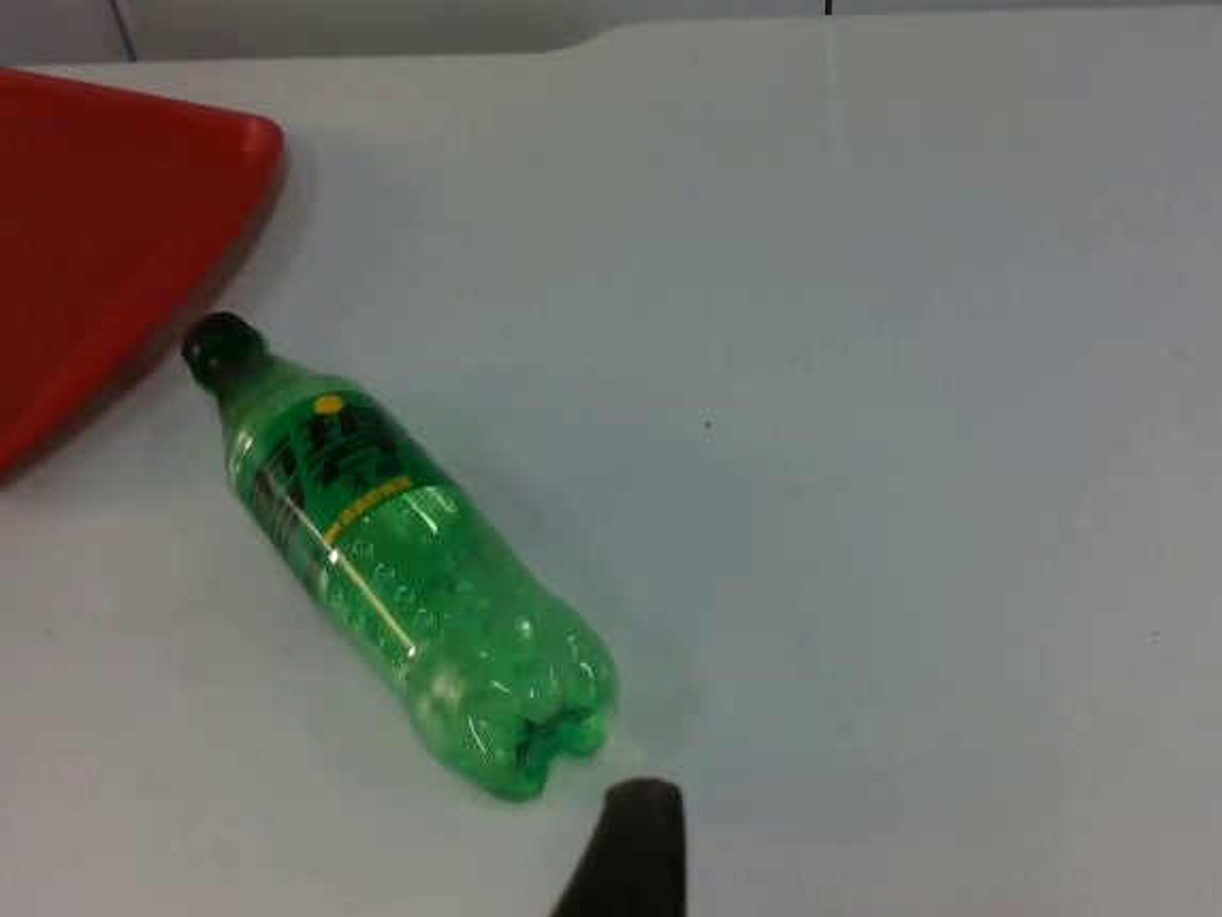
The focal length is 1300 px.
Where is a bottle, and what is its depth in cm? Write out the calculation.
Position in the image: (404, 583)
Edges: (322, 608), (455, 482)
Span in pixels = sqrt((455 - 322)^2 + (608 - 482)^2) = 183 px
True span: about 6.2 cm
Depth = focal length * true span / span in pixels = 1300 * 6.2 / 183 = 44.0 cm
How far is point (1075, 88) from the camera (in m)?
0.669
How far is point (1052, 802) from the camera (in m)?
0.419
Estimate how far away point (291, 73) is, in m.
0.707
